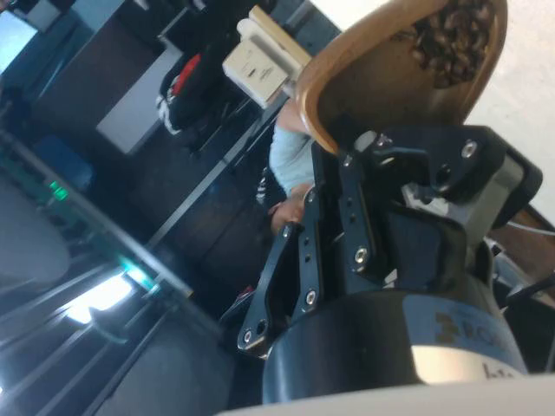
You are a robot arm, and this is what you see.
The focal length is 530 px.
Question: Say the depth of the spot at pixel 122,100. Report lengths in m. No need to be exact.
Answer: Approx. 4.51 m

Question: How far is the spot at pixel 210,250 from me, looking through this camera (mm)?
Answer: Approx. 4819 mm

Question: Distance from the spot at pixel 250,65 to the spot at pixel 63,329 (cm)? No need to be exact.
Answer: Approx. 253 cm

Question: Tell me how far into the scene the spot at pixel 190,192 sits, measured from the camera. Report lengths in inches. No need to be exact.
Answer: Approx. 186 in

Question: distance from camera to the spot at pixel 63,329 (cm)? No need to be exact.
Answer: Approx. 325 cm

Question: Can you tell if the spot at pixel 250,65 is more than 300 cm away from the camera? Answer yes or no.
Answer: No

